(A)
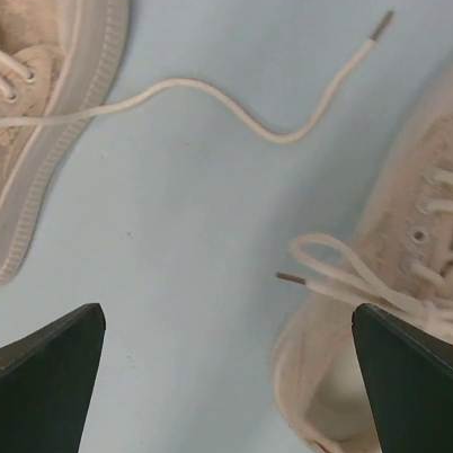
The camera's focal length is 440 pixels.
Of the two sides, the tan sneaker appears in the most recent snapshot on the left.
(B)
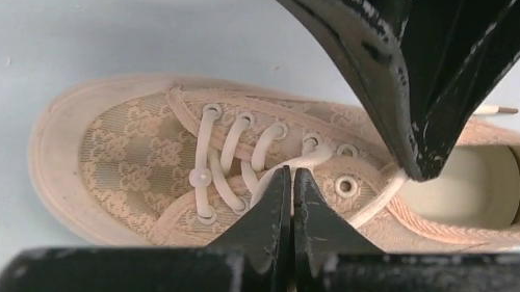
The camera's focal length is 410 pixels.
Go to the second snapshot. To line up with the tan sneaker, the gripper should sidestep left.
